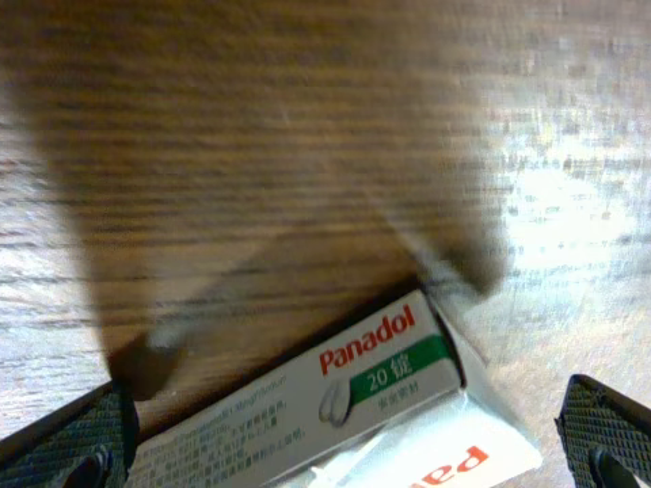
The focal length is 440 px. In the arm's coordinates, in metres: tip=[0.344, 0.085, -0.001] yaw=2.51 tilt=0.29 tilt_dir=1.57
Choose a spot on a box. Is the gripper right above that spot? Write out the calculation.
Box: at (370, 414)
Going straight down, the gripper lands at: (339, 355)
Gap right in the picture ≈ 0.002 m
Gap up in the picture ≈ 0.015 m, ignoring height (the point only appears below the landing spot because of the viewpoint)
Picture right, in the arm's axes = (cos(yaw), sin(yaw)) = (cos(2.51), sin(2.51)) = (-0.807, 0.590)
Picture up, in the arm's axes = (-sin(yaw), cos(yaw)) = (-0.590, -0.807)
Move = gap right * picture right + gap up * picture up = 0.002 * (-0.807, 0.590) + 0.015 * (-0.590, -0.807) = (-0.010, -0.011) m
New position = tip + move = (0.344, 0.085) + (-0.010, -0.011) = (0.334, 0.074) m
Length of the move = sqrt((-0.010)^2 + (-0.011)^2) = 0.015 m
Lined up (within 0.02 m)? 0.015 < 0.02, so yes
